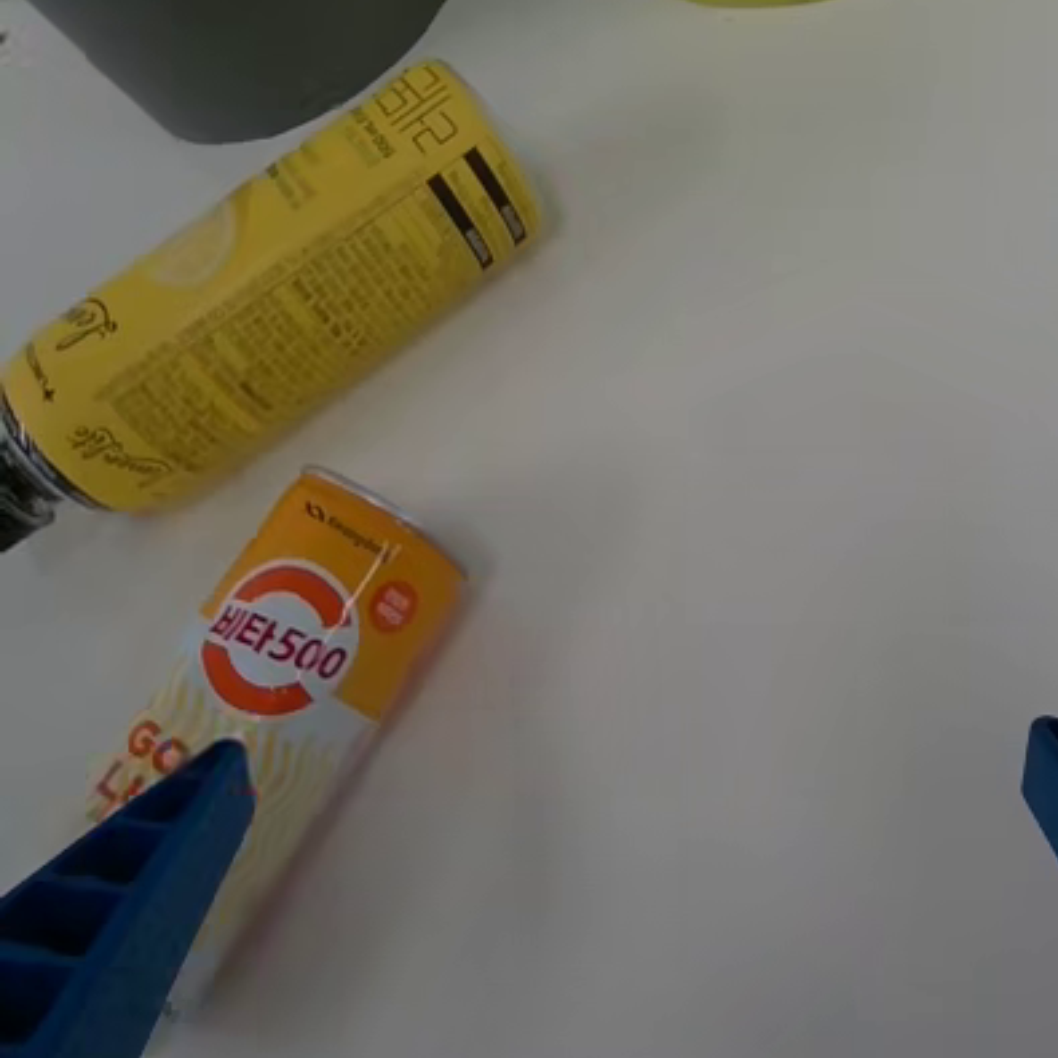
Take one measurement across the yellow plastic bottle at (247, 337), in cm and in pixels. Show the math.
Actual size ≈ 6.3 cm
Endpoints: (177, 238), (301, 413)
Apparent size = √((301 − 177)² + (413 − 238)²) = 214 px
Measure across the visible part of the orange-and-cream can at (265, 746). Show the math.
Actual size ≈ 4.8 cm
Endpoints: (168, 681), (335, 793)
Apparent size = √((335 − 168)² + (793 − 681)²) = 201 px
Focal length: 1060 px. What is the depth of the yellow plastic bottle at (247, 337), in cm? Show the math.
Depth = focal length × actual size ÷ apparent size = 1060 × 6.3 ÷ 214 = 31.2 cm
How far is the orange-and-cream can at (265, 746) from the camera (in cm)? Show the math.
Depth = focal length × actual size ÷ apparent size = 1060 × 4.8 ÷ 201 = 25.3 cm
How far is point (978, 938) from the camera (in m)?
0.214
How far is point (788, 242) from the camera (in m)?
0.321
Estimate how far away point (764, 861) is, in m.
0.234
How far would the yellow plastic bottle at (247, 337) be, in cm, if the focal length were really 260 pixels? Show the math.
Depth = focal length × actual size ÷ apparent size = 260 × 6.3 ÷ 214 = 7.7 cm
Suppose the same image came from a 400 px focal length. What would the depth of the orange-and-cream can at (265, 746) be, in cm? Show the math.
Depth = focal length × actual size ÷ apparent size = 400 × 4.8 ÷ 201 = 9.6 cm
